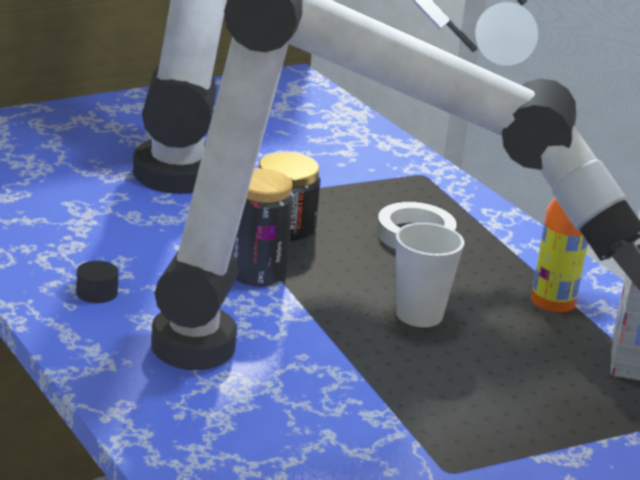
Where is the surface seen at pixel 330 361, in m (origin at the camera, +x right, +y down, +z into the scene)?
(0.012, 0.143, 1.738)

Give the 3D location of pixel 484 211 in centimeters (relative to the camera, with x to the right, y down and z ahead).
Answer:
(23.7, -4.1, 212.4)

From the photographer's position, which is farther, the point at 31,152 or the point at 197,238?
the point at 31,152

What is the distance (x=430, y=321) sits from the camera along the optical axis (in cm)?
182.2

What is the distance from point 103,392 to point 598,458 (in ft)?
1.803

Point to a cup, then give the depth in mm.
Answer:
[425, 271], 1777 mm

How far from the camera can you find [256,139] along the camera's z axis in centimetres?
158.1

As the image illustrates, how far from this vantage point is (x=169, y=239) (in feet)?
6.455

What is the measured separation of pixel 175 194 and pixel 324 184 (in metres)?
0.223

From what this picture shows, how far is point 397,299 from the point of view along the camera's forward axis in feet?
6.006

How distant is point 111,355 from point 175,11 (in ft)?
1.743

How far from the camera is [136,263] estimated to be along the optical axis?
1.903m

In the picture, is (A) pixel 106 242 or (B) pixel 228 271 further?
(A) pixel 106 242

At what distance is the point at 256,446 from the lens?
5.175 ft

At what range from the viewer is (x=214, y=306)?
1654 millimetres

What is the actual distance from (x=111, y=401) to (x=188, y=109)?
0.545 m

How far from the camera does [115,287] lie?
71.41 inches

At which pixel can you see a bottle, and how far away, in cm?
[558, 262], 185.4 cm
